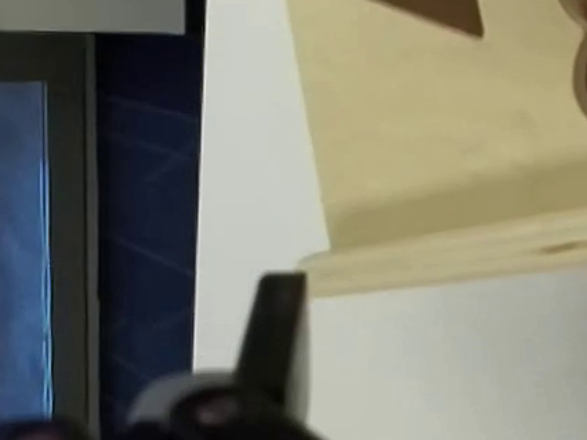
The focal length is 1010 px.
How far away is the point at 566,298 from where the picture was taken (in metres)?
0.34

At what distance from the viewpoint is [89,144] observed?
2.41m

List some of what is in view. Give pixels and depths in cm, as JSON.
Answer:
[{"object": "cube", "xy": [518, 95], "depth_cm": 18.2}]

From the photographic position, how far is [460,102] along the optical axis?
0.19 meters

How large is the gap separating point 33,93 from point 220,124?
6.400ft

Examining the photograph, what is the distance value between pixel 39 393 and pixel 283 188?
7.104 feet

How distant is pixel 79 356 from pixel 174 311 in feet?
1.34

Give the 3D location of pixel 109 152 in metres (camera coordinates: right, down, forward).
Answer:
(-0.411, -0.154, 2.338)

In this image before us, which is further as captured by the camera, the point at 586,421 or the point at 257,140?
the point at 257,140

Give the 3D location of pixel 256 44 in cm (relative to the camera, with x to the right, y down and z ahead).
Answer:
(-1.7, -8.1, 46.7)

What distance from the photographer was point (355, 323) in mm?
435

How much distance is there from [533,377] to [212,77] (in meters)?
0.23

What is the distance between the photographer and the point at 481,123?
191mm

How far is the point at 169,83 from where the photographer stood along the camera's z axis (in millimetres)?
2099

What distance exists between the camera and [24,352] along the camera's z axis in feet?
8.35

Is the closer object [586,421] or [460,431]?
[586,421]

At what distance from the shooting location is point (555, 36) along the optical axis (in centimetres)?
17.2

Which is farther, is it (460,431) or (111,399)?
(111,399)
